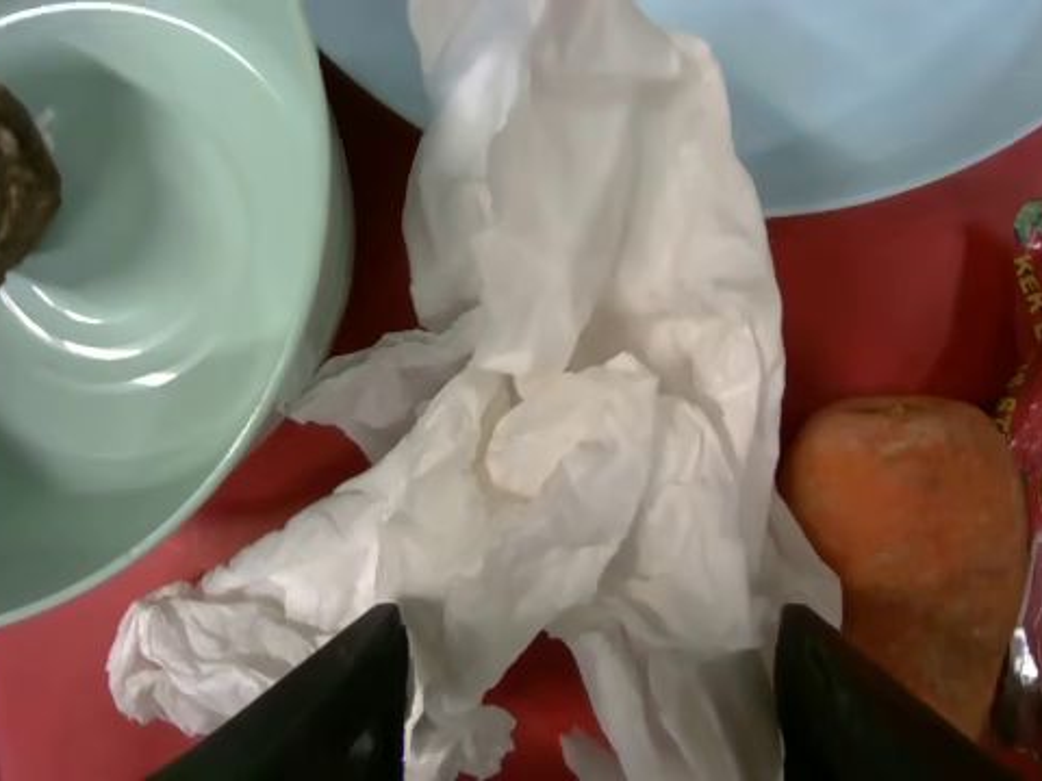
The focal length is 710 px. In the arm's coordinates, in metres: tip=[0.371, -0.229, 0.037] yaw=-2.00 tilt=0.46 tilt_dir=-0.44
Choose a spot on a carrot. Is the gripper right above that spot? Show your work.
Carrot: pixel (904, 495)
Spot straight below the gripper: (590, 641)
Gap right in the picture ≈ 0.045 m
Gap up in the picture ≈ 0.019 m
Picture right, in the arm's axes = (cos(yaw), sin(yaw)) = (cos(-2.00), sin(-2.00)) = (-0.416, -0.909)
Picture up, in the arm's axes = (-sin(yaw), cos(yaw)) = (0.909, -0.416)
Move = gap right × picture right + gap up × picture up = 0.045 × (-0.416, -0.909) + 0.019 × (0.909, -0.416) = (-0.001, -0.049) m
New position = tip + move = (0.371, -0.229) + (-0.001, -0.049) = (0.370, -0.278) m
Length of the move = √((-0.001)² + (-0.049)²) = 0.049 m
Lined up (within 0.02 m)? 0.049 ≥ 0.02, so no
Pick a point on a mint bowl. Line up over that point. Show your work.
Mint bowl: pixel (103, 378)
Spot straight below the gripper: (590, 641)
Gap right in the picture ≈ -0.092 m
Gap up in the picture ≈ 0.036 m
Picture right, in the arm's axes = (cos(yaw), sin(yaw)) = (cos(-2.00), sin(-2.00)) = (-0.416, -0.909)
Picture up, in the arm's axes = (-sin(yaw), cos(yaw)) = (0.909, -0.416)
Move = gap right × picture right + gap up × picture up = -0.092 × (-0.416, -0.909) + 0.036 × (0.909, -0.416) = (0.071, 0.069) m
New position = tip + move = (0.371, -0.229) + (0.071, 0.069) = (0.442, -0.160) m
Length of the move = √(0.071² + 0.069²) = 0.099 m
Lined up before the move (within 0.02 m)? 0.099 ≥ 0.02, so no
